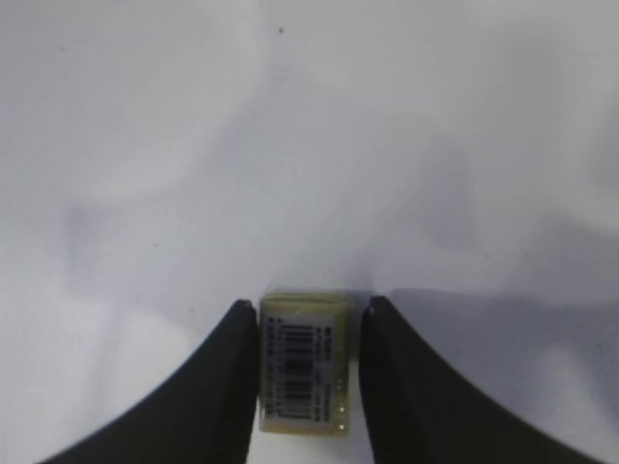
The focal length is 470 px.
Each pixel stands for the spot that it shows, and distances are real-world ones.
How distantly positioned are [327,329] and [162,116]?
69 millimetres

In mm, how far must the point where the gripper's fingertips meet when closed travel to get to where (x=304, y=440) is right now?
32

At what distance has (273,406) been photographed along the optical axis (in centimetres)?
10.5

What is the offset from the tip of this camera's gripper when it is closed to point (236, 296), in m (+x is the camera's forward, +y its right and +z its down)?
(0.002, -0.018, -0.004)

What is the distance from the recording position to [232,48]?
122 millimetres

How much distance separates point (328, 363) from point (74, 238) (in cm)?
7.6

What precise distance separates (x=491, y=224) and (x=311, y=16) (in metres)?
0.067

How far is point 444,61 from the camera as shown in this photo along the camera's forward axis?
0.376ft

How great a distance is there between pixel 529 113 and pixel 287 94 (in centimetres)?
5.8

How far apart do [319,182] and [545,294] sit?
6.0 cm

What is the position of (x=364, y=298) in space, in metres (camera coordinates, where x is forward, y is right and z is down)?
(0.118, 0.013, 0.021)

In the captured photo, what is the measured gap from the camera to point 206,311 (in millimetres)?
124

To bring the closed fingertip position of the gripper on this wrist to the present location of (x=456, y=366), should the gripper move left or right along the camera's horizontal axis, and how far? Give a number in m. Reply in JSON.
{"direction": "right", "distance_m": 0.036}

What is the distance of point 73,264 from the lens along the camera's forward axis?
0.422 ft

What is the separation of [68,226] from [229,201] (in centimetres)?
4.5

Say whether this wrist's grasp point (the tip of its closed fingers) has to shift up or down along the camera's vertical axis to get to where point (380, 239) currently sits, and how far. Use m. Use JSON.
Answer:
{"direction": "up", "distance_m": 0.019}

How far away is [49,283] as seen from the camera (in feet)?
0.426

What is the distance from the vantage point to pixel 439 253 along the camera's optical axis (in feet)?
0.379

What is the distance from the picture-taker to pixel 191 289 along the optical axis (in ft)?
0.408

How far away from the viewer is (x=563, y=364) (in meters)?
0.112

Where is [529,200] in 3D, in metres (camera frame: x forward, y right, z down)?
(0.113, 0.051, -0.003)

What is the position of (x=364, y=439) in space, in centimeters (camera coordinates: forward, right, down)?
(11.9, 1.3, 5.6)
